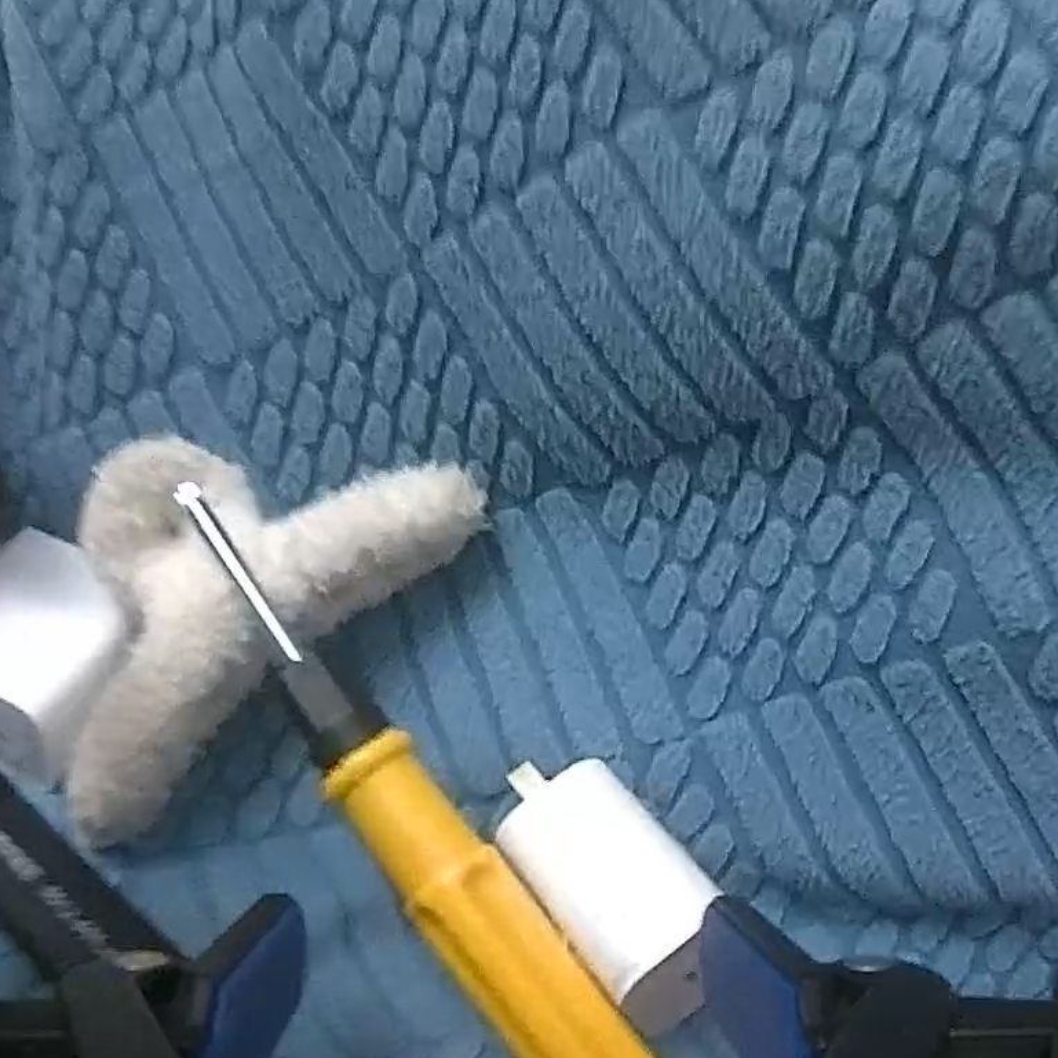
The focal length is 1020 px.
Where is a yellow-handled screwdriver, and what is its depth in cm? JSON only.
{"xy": [500, 923], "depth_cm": 17.4}
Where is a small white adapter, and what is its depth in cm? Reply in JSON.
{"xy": [610, 909], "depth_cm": 18.0}
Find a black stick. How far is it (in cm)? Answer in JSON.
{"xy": [46, 882], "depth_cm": 18.7}
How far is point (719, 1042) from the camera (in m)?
0.197
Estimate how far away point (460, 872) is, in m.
0.175
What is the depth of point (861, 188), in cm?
15.7
